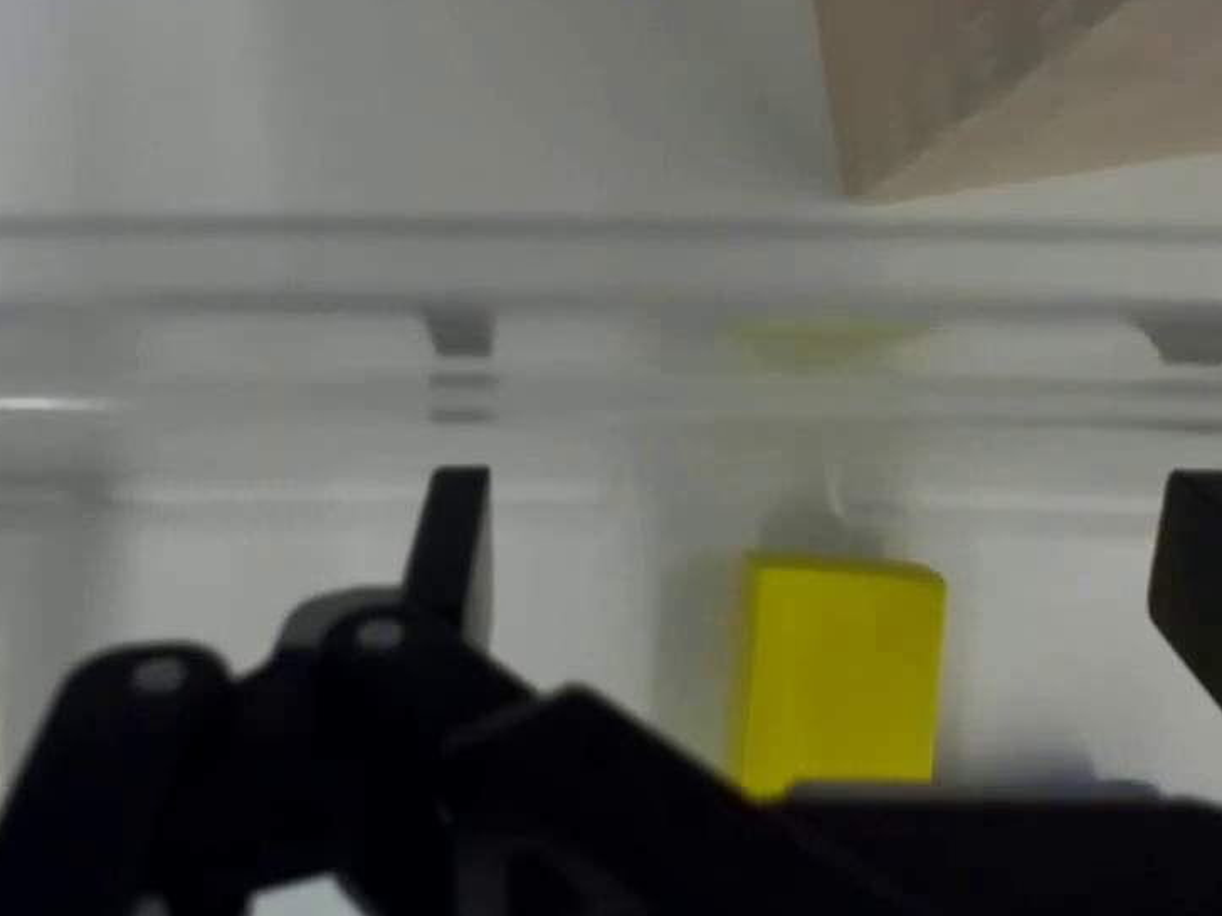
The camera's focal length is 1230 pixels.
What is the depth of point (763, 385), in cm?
20.4
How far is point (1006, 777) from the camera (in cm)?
20.4
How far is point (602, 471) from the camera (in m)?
0.203
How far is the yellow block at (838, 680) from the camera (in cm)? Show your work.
True size ≈ 3.2 cm
Edges: (735, 672), (939, 688)
Size in the image = √((939 - 735)² + (688 - 672)²) = 205 px
Distance from the camera = focal length × true size / size in the image = 1230 × 3.2 / 205 = 19.2 cm
